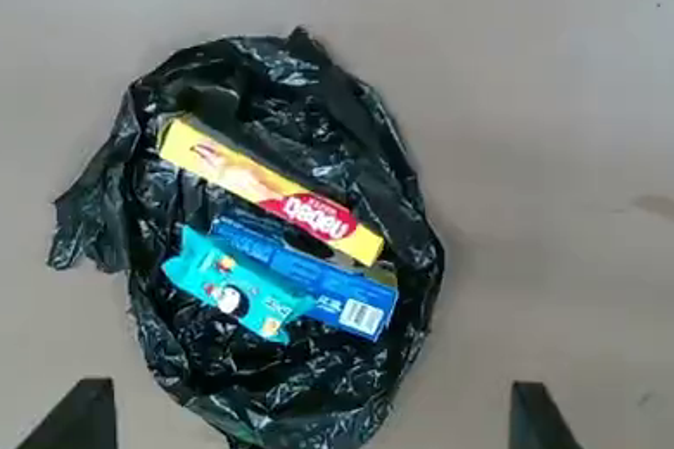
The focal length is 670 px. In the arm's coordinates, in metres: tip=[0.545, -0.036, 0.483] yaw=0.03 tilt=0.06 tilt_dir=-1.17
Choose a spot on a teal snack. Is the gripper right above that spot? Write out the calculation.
Teal snack: at (232, 285)
Where the gripper would land: (340, 149)
Gap right in the image ≈ -0.093 m
Gap up in the image ≈ -0.116 m
Image right, in the arm's axes = (cos(yaw), sin(yaw)) = (cos(0.03), sin(0.03)) = (1.000, 0.030)
Image up, in the arm's axes = (-sin(yaw), cos(yaw)) = (-0.030, 1.000)
Move = gap right * image right + gap up * image up = -0.093 * (1.000, 0.030) + (-0.116) * (-0.030, 1.000) = (-0.090, -0.119) m
New position = tip + move = (0.545, -0.036) + (-0.090, -0.119) = (0.455, -0.155) m
Distance to move = sqrt((-0.090)^2 + (-0.119)^2) = 0.149 m
Lined up (within 0.02 m)? 0.149 >= 0.02, so no
